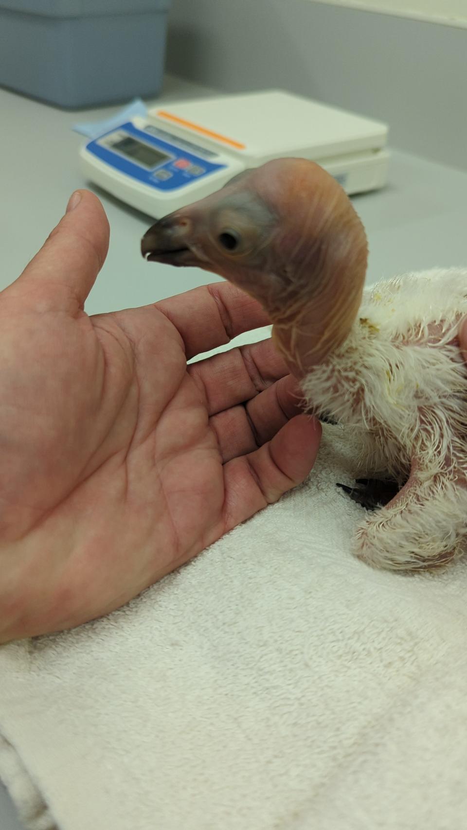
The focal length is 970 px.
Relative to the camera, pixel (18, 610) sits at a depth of 41.8 centimeters.
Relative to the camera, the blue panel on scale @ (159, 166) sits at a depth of 69.9 centimeters.
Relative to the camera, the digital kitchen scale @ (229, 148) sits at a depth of 69.1 centimeters.
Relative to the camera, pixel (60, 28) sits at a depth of 81.1 centimeters.
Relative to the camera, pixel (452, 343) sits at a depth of 44.1 centimeters.
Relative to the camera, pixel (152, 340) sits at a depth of 49.2 centimeters.
